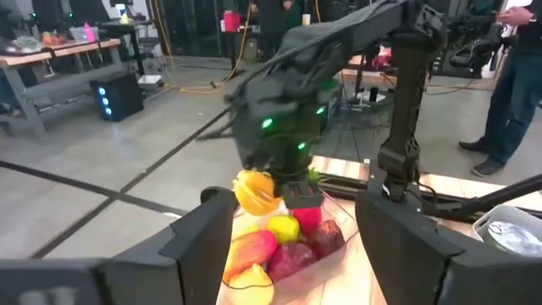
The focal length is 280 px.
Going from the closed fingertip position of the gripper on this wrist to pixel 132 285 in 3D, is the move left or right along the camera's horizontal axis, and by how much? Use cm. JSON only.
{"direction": "left", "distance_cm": 3.2}

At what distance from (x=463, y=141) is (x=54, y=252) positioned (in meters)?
3.22

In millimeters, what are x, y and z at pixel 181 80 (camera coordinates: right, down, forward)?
(-1502, -1240, 4519)

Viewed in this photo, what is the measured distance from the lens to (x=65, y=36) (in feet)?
9.48

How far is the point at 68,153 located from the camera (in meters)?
2.58

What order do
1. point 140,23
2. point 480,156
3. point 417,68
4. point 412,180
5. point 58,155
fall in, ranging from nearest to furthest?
point 417,68
point 412,180
point 480,156
point 58,155
point 140,23

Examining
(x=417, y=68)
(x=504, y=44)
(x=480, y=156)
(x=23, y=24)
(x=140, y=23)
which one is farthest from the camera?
(x=140, y=23)

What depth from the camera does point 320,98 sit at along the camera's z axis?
34.3cm

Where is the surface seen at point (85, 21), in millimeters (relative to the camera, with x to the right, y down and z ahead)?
(-2277, -1621, 3294)

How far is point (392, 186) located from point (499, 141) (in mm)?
1943

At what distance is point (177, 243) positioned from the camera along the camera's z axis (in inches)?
2.51

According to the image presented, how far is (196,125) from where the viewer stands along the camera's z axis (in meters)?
3.06

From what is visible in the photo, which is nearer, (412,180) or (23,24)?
(412,180)

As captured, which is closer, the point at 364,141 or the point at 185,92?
the point at 364,141

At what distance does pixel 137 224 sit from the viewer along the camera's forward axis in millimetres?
1775

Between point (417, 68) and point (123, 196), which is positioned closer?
point (417, 68)

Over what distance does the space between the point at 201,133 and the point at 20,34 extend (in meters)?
2.10

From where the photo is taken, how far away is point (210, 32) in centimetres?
502.4

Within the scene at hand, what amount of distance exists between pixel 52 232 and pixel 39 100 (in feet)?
6.12

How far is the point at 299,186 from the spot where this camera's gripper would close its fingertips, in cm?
27.6

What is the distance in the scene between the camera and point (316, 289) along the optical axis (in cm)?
49.1

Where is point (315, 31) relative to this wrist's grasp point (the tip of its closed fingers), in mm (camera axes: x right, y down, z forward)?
(41, -166, 216)

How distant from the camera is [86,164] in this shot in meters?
2.42

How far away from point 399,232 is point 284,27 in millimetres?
3935

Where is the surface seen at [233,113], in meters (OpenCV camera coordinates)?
(-0.048, -0.051, 0.335)

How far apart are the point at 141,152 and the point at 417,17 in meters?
2.62

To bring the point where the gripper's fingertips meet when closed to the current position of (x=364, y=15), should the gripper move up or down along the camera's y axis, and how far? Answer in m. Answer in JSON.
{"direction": "up", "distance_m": 0.206}
